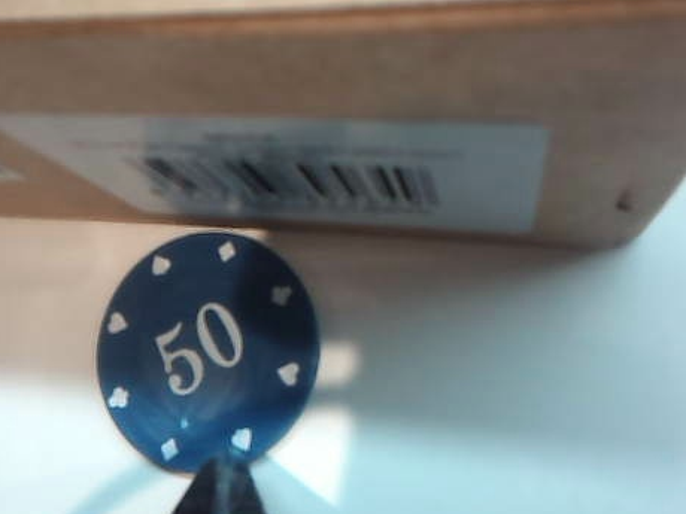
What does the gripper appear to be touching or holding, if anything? Its dark tip overlaps the blue chip's edge; contact is unclear
Robot, is the long brown cardboard box at column 251, row 112 under 7.3 centimetres from your finger tips? yes
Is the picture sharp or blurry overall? Somewhat blurry, especially the upper part
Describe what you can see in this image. A round dark blue disc like a poker chip, marked with a white 50 and card suit symbols, lies on a pale surface. Behind it is a brown box-like object with a white barcode label. Patches of bright light and shadow fall across the surface, and a dark pointed tip shows at the bottom edge.
